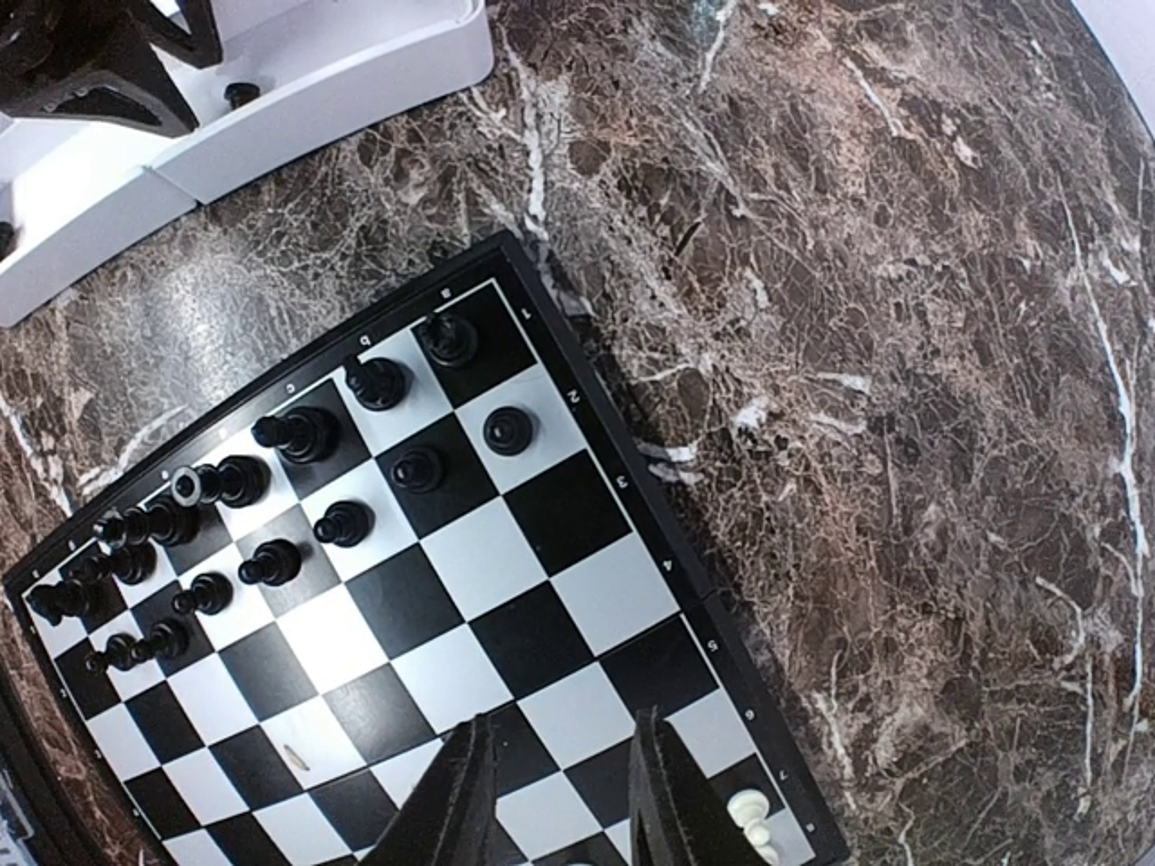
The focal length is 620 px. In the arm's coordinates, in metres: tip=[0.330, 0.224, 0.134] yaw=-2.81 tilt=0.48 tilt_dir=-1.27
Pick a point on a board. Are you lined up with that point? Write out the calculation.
Board: at (535, 594)
Spot straight below the gripper: (559, 603)
Offset right in the picture ≈ -0.008 m
Offset up in the picture ≈ 0.003 m
Picture right, in the arm's axes = (cos(yaw), sin(yaw)) = (cos(-2.81), sin(-2.81)) = (-0.946, -0.326)
Picture up, in the arm's axes = (-sin(yaw), cos(yaw)) = (0.326, -0.946)
Move = offset right × picture right + offset up × picture up = -0.008 × (-0.946, -0.326) + 0.003 × (0.326, -0.946) = (0.009, 0.000) m
Target = tip + move = (0.330, 0.224) + (0.009, 0.000) = (0.339, 0.224) m
Distance to move = √(0.009² + 0.000²) = 0.009 m
Lined up (within 0.02 m)? 0.009 < 0.02, so yes
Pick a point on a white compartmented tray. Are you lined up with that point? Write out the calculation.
White compartmented tray: at (338, 67)
Spot straight below the gripper: (559, 603)
Offset right in the picture ≈ -0.074 m
Offset up in the picture ≈ 0.180 m
Picture right, in the arm's axes = (cos(yaw), sin(yaw)) = (cos(-2.81), sin(-2.81)) = (-0.946, -0.326)
Picture up, in the arm's axes = (-sin(yaw), cos(yaw)) = (0.326, -0.946)
Move = offset right × picture right + offset up × picture up = -0.074 × (-0.946, -0.326) + 0.180 × (0.326, -0.946) = (0.129, -0.146) m
Target = tip + move = (0.330, 0.224) + (0.129, -0.146) = (0.459, 0.078) m
Distance to move = √(0.129² + (-0.146)²) = 0.195 m
Lined up (within 0.02 m)? 0.195 ≥ 0.02, so no
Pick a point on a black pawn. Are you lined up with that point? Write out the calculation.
Black pawn: at (347, 522)
Spot straight below the gripper: (559, 603)
Offset right in the picture ≈ -0.069 m
Offset up in the picture ≈ 0.027 m
Picture right, in the arm's axes = (cos(yaw), sin(yaw)) = (cos(-2.81), sin(-2.81)) = (-0.946, -0.326)
Picture up, in the arm's axes = (-sin(yaw), cos(yaw)) = (0.326, -0.946)
Move = offset right × picture right + offset up × picture up = -0.069 × (-0.946, -0.326) + 0.027 × (0.326, -0.946) = (0.074, -0.003) m
Target = tip + move = (0.330, 0.224) + (0.074, -0.003) = (0.404, 0.221) m
Distance to move = √(0.074² + (-0.003)²) = 0.074 m
Lined up (within 0.02 m)? 0.074 ≥ 0.02, so no
